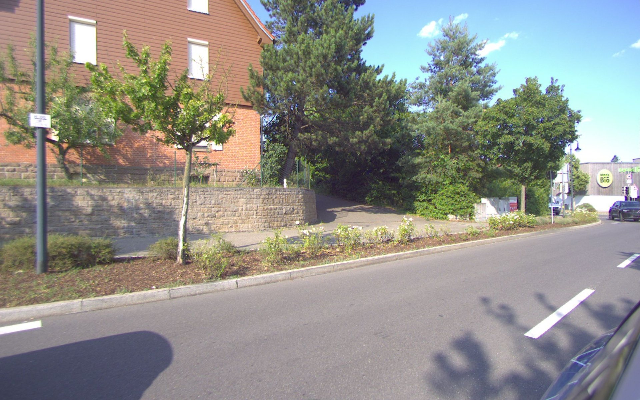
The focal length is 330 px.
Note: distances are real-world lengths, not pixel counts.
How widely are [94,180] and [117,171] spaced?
869 millimetres

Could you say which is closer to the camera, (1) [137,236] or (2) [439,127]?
(1) [137,236]

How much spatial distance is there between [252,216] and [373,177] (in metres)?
15.1

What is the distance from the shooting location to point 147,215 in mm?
11310

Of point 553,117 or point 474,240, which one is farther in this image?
point 553,117

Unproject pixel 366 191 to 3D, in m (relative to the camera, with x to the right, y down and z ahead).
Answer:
(4.08, -0.39, 26.47)

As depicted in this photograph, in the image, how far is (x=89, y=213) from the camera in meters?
10.6

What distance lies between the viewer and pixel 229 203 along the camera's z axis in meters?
12.5

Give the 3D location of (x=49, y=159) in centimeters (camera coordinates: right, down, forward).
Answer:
(-1012, -135, 1259)

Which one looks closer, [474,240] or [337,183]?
[474,240]

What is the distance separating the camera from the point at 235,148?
15.7 metres

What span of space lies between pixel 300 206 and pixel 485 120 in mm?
9369

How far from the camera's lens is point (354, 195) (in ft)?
90.4

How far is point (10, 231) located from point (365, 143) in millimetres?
13678

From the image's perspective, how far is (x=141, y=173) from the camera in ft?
45.5

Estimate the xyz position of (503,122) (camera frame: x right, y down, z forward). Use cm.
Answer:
(887, -336, 1563)

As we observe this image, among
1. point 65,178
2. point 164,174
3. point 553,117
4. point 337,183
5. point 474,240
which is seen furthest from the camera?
point 337,183

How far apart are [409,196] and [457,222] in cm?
561

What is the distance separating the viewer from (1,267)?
216 inches

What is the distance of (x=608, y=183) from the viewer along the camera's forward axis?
57.0 metres

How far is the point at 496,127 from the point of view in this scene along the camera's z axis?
49.5 ft

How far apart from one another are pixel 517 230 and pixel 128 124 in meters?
14.2

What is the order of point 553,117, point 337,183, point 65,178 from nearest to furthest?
point 65,178 → point 553,117 → point 337,183
